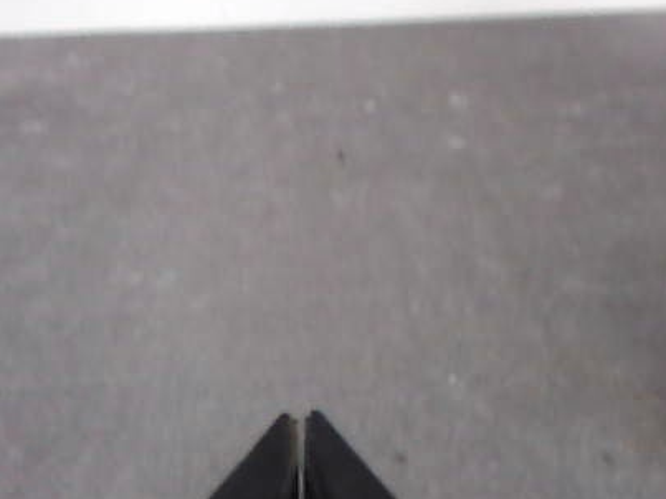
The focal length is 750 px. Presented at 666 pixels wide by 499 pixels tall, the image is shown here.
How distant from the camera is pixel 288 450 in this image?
0.107 meters

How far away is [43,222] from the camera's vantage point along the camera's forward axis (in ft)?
1.357

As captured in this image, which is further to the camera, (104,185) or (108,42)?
(108,42)

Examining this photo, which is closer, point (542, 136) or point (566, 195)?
point (566, 195)

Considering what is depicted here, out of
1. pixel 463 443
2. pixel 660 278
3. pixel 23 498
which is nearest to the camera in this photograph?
pixel 23 498

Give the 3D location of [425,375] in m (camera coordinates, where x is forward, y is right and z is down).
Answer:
(0.309, 0.038, 0.052)

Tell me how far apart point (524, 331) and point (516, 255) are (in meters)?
0.062

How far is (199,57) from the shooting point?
647mm

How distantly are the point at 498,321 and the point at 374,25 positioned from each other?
44.6 centimetres

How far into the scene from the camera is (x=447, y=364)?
31.5cm

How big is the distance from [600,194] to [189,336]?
0.252 meters

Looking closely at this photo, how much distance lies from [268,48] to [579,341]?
43.0 cm

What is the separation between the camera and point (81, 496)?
256mm

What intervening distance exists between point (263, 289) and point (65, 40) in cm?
44.7

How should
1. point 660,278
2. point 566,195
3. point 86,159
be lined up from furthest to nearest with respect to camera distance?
point 86,159, point 566,195, point 660,278

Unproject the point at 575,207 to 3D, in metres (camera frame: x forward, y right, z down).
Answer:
(0.424, 0.135, -0.023)

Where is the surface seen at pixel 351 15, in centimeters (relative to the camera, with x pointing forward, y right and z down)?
(71.3, 1.7, -22.1)

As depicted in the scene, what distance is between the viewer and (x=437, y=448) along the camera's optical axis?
0.276m

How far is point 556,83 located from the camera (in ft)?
1.919

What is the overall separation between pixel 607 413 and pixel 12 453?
0.734ft

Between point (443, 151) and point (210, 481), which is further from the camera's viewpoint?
point (443, 151)

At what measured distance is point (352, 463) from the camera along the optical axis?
103 mm

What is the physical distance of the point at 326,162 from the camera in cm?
47.5
